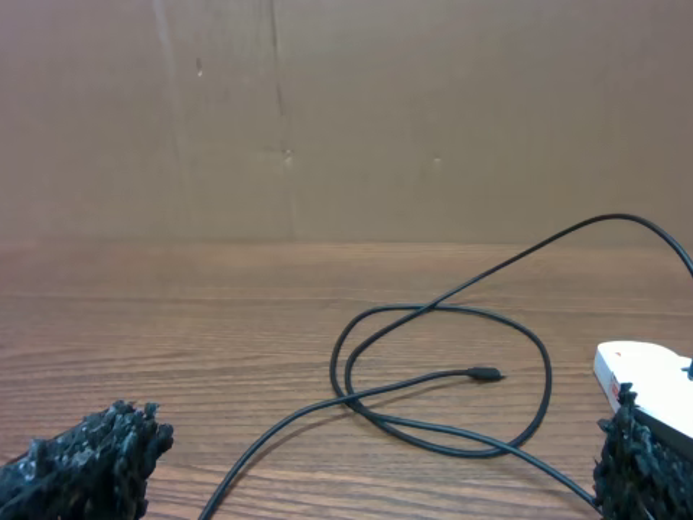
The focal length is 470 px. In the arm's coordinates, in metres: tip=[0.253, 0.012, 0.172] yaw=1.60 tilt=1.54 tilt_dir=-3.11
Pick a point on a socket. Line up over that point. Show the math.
Socket: pixel (676, 397)
Where the gripper would land: below the picture
Offset right in the picture ~ 0.176 m
Offset up in the picture ~ 0.150 m
Picture right, in the arm's axes = (cos(yaw), sin(yaw)) = (cos(1.60), sin(1.60)) = (-0.029, 1.000)
Picture up, in the arm's axes = (-sin(yaw), cos(yaw)) = (-1.000, -0.029)
Move = offset right * picture right + offset up * picture up = 0.176 * (-0.029, 1.000) + 0.150 * (-1.000, -0.029) = (-0.155, 0.172) m
New position = tip + move = (0.253, 0.012) + (-0.155, 0.172) = (0.098, 0.184) m
Distance to move = sqrt((-0.155)**2 + 0.172**2) = 0.232 m
Already lined up (within 0.02 m)? 0.232 >= 0.02, so no
